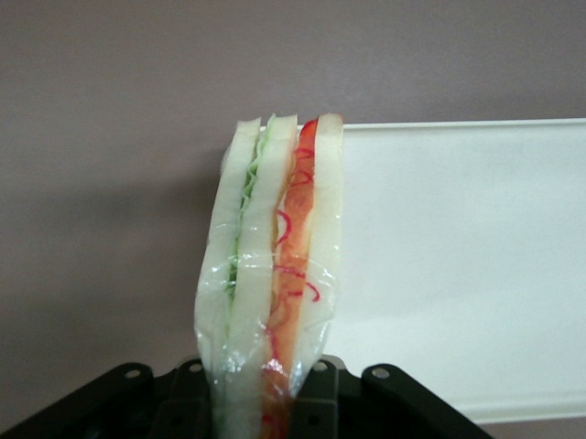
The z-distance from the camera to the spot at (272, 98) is 261 mm.
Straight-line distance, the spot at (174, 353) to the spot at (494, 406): 288 mm.
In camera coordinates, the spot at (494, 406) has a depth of 318 mm.
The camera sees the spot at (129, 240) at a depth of 278 mm.
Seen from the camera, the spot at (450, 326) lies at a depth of 305 mm.
